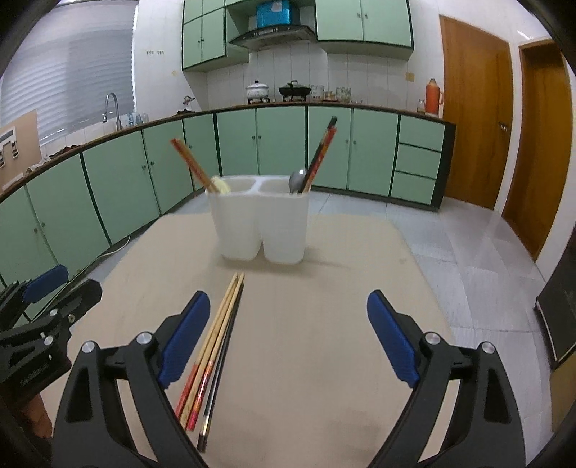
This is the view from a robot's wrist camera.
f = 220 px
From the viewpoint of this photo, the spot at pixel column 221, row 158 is 2096 millimeters away.
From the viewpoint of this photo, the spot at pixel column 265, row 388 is 184 millimeters away.
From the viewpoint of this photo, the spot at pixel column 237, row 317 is 262 millimeters away.
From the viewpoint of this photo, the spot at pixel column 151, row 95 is 1542 millimeters away.
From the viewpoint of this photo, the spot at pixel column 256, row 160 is 1973 millimeters away.
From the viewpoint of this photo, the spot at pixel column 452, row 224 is 1430 millimeters away.
